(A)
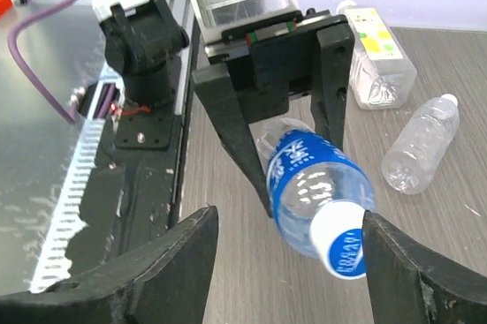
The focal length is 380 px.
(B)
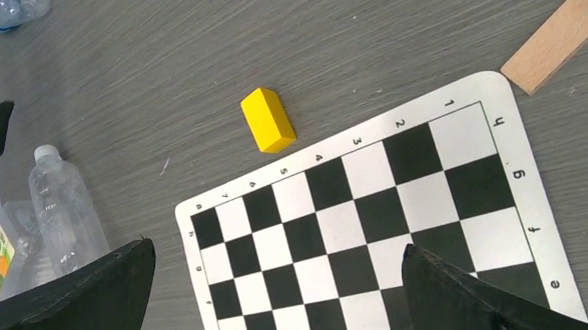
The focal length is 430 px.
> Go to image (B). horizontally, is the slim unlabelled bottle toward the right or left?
left
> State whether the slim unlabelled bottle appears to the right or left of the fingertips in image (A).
right
